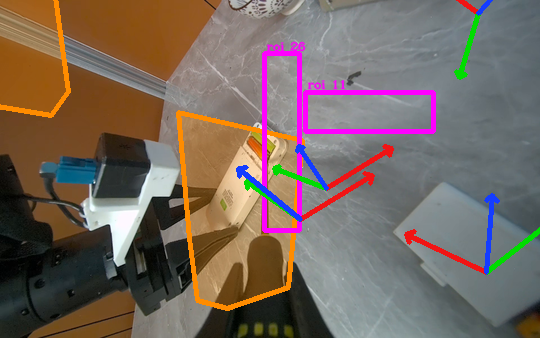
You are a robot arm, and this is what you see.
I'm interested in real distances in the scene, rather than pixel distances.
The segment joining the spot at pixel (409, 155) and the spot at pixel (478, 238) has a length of 5.0 cm.
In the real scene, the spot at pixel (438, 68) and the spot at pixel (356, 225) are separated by 10.7 cm, point to point.
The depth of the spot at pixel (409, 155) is 12.1 cm.
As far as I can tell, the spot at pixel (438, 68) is 11.7 cm from the camera.
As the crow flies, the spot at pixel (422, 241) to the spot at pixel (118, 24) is 66.6 cm.
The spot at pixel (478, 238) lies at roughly 9.1 cm from the camera.
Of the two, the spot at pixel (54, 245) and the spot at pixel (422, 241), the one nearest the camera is the spot at pixel (422, 241).
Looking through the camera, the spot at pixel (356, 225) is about 13.6 cm away.
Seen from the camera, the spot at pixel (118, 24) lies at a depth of 45.7 cm.
